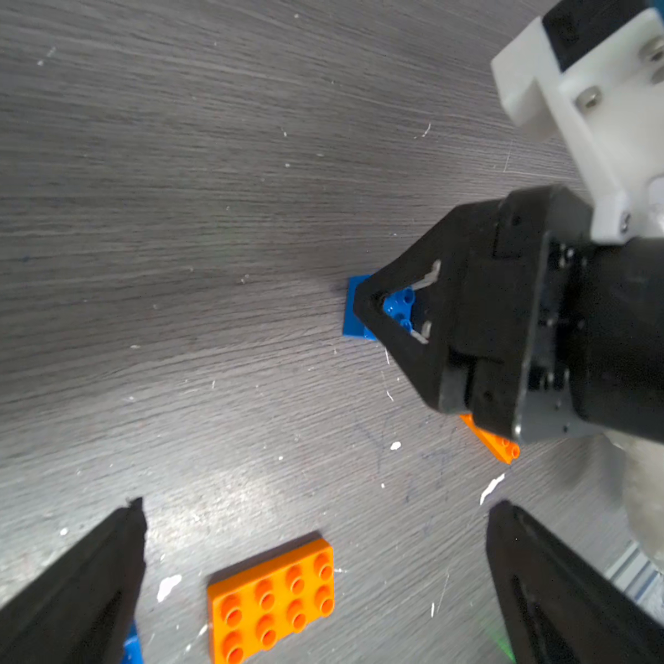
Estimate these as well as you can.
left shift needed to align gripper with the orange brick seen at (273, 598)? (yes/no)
yes
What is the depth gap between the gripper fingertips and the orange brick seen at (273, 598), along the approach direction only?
1.4 in more.
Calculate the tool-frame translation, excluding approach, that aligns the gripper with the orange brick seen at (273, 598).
Shift 0.6 in left and 3.8 in down.
